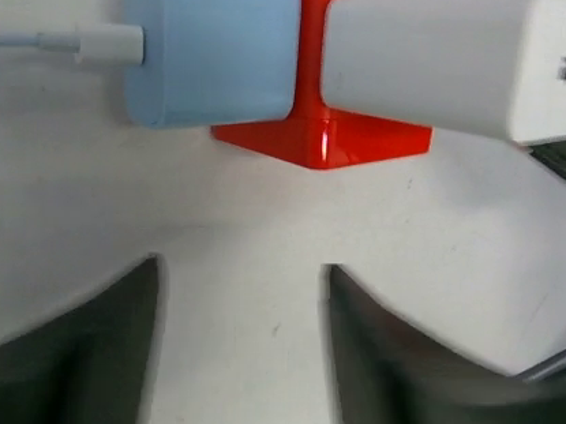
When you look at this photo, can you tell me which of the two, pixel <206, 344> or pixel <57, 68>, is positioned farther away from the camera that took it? Probably pixel <206, 344>.
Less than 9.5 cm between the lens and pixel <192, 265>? No.
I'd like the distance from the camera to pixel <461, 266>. Depth: 36.0 cm.
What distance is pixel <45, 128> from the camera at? I'd estimate 16.1 cm.
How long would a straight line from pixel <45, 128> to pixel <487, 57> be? About 12.6 cm apart.
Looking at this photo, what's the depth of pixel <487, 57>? 11.1 cm.
